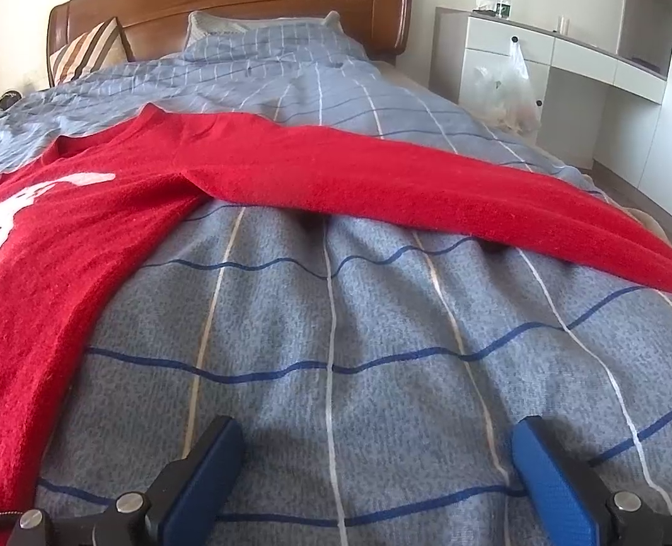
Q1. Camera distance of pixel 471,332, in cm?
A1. 12.5 centimetres

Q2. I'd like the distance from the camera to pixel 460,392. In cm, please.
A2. 10.6 centimetres

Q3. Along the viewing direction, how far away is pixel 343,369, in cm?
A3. 11.8 centimetres

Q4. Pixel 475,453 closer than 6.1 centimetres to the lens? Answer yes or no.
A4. No

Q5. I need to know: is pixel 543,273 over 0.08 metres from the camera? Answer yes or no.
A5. Yes

